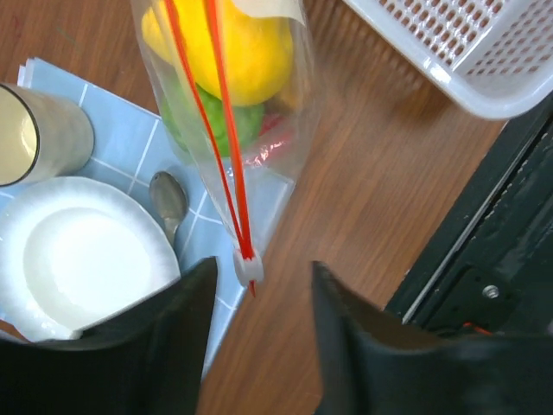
Does this frame include the blue checked mat? Answer yes or no.
yes
Is the spoon nearer than 0.5 m to the camera or not? Answer yes or no.
yes
Depth estimate for the white plate at pixel (78, 259), please. Roughly is fine.
~0.38 m
Has pixel (45, 99) got more than 0.2 m of space between it and the camera? Answer yes or no.
yes
Find the cup. Give the pixel, then the depth in m.
(39, 134), 0.28 m
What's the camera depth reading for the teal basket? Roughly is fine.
No teal basket in view, so I can't say.
